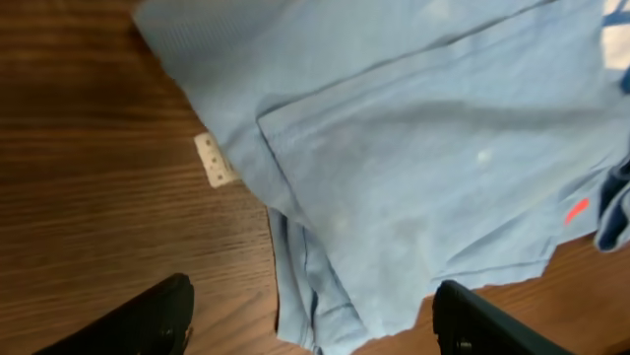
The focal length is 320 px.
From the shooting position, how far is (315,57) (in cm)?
13.6

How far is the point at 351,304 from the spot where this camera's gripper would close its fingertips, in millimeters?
87

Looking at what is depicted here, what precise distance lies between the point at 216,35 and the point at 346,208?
0.299 ft

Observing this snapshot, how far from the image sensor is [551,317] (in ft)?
0.958

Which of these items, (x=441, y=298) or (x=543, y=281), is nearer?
(x=441, y=298)

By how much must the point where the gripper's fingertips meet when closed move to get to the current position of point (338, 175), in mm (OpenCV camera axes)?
(11, -35, 50)

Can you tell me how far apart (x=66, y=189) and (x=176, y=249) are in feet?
0.177

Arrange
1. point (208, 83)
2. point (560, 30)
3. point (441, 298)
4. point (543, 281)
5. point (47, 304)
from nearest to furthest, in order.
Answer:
point (441, 298), point (208, 83), point (47, 304), point (560, 30), point (543, 281)

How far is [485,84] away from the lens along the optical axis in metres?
0.170

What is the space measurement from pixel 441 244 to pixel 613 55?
0.158 metres

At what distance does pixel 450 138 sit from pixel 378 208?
51 mm

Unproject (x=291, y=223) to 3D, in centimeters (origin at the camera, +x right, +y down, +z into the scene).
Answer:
(-1.2, 2.2, 16.1)

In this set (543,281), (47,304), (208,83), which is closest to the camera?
(208,83)

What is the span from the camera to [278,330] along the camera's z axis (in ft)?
0.642

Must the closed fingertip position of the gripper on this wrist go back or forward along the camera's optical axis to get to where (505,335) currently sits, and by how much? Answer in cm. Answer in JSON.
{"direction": "back", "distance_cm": 3.3}

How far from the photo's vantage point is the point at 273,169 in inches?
5.43

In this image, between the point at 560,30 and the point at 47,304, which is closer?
the point at 47,304

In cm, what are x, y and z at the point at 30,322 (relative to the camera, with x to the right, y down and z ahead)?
(-13.6, 6.9, 15.1)

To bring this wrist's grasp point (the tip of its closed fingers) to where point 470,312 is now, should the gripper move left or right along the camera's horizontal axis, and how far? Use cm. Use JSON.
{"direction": "right", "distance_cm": 3.7}

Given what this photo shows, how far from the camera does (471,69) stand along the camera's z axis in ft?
0.539

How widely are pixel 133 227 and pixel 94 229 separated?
0.016 metres

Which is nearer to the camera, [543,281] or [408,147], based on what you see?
[408,147]

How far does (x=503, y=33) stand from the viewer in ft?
0.538

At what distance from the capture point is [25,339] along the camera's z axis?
0.153 meters

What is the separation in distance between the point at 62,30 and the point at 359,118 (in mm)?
120

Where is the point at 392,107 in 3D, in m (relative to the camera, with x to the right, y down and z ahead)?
(0.036, -0.034, 0.153)

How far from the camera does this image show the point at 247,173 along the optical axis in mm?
138
